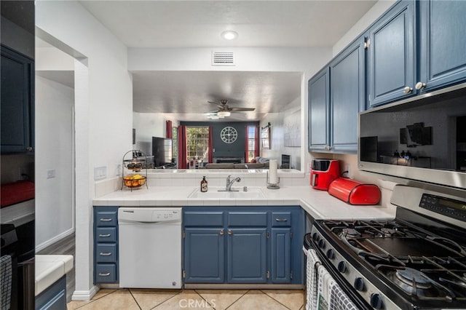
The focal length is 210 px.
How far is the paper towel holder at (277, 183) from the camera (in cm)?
234.8
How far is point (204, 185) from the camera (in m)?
2.305
